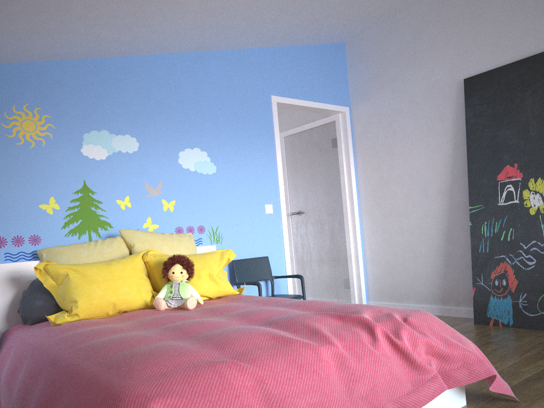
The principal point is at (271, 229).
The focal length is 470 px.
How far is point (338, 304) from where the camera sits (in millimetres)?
2381

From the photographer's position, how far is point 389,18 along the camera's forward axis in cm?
448

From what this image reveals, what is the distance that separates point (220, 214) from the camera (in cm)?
389

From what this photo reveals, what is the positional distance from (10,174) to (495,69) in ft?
11.8

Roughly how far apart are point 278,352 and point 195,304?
1119 mm

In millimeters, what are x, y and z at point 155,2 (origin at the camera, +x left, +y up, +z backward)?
(666, 1303, -2701)

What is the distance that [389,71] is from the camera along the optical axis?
4.56 m

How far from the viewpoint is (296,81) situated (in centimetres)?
452

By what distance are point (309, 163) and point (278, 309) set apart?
10.6ft

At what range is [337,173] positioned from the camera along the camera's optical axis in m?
5.01

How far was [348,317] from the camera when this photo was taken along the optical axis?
1944 millimetres

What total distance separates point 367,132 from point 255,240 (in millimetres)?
1719

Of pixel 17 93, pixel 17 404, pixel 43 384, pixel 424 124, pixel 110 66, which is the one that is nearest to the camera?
pixel 43 384

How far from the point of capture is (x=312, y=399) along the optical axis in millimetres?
1508

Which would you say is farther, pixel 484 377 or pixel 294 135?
pixel 294 135

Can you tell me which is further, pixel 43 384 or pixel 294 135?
pixel 294 135

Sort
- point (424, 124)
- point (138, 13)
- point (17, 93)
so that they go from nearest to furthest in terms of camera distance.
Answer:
point (138, 13) → point (17, 93) → point (424, 124)

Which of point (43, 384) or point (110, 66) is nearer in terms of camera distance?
point (43, 384)

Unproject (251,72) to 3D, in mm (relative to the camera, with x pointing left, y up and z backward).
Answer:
(182, 1403, -4194)

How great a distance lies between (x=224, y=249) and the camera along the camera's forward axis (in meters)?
3.24

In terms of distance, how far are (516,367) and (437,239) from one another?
1.80 meters

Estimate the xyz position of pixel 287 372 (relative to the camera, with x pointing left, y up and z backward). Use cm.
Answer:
(-5, -46, -153)

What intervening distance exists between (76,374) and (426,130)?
12.0ft
